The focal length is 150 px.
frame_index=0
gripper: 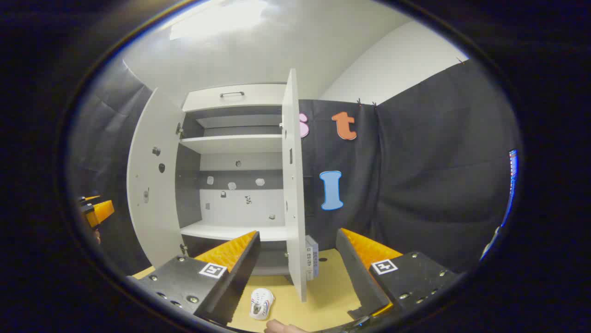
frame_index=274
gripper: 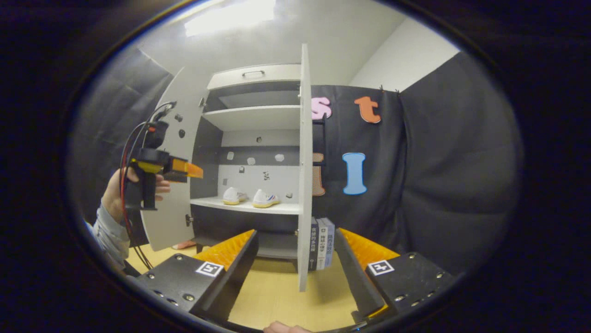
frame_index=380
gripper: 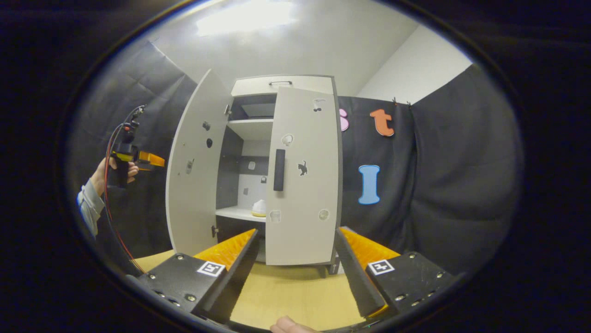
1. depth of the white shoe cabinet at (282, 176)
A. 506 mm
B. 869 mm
A
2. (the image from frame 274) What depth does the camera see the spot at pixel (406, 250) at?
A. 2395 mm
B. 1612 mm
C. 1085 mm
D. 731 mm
D
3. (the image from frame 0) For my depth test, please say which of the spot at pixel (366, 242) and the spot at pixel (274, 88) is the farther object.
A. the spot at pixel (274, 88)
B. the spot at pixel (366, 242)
A
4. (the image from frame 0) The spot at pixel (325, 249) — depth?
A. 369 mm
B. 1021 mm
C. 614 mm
B
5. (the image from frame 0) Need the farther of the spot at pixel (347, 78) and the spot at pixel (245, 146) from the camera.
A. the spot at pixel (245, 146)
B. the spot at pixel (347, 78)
B
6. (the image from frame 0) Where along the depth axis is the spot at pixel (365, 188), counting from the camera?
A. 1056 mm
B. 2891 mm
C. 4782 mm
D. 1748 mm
A
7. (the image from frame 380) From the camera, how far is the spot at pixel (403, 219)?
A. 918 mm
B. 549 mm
A
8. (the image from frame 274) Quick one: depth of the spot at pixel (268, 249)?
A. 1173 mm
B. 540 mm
B
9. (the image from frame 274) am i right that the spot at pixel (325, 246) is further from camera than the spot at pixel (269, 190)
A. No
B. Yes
A
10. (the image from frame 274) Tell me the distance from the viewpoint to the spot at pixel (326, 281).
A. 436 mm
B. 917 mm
A
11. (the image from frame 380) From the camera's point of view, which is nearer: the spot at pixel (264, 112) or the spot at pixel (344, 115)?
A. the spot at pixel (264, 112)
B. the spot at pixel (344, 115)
A
